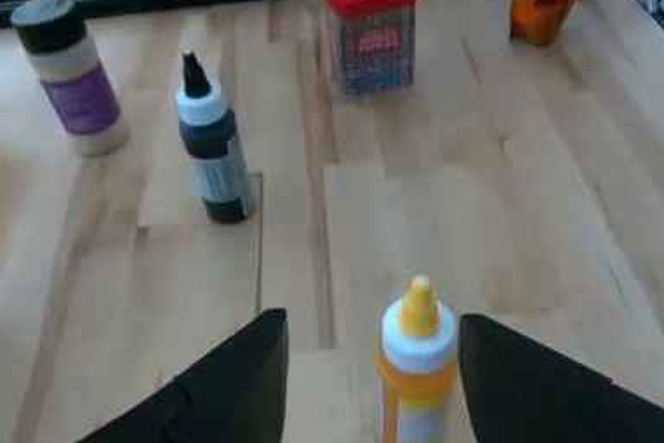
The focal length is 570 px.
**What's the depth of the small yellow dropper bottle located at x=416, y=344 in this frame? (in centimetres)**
Roughly 20.5 centimetres.

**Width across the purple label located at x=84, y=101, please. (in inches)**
Something like 1.7 inches.

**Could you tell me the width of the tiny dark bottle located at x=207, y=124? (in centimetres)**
3.2 centimetres or so.

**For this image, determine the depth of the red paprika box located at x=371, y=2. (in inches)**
About 16.4 inches from the camera.

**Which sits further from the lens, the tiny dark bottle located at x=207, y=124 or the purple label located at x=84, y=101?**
The purple label is the farther one.

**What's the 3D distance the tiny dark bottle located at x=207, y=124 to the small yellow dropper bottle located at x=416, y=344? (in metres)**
About 0.189 metres apart.

